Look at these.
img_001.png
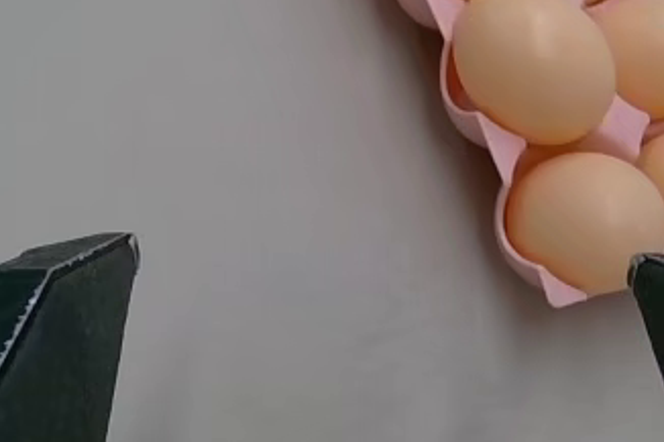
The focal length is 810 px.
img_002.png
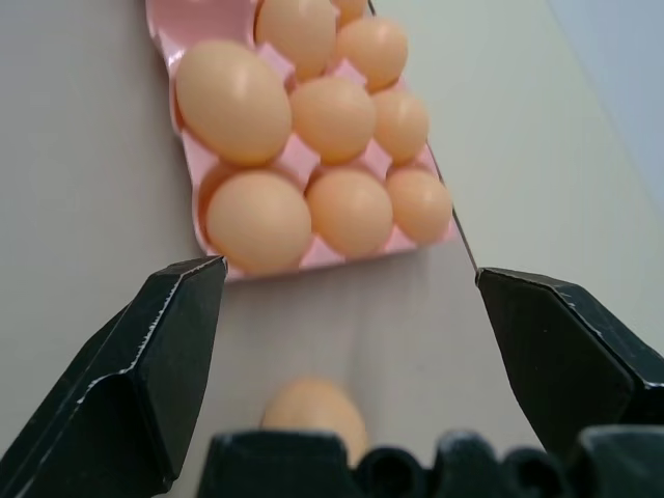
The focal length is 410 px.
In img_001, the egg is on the right.
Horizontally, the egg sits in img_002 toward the left.
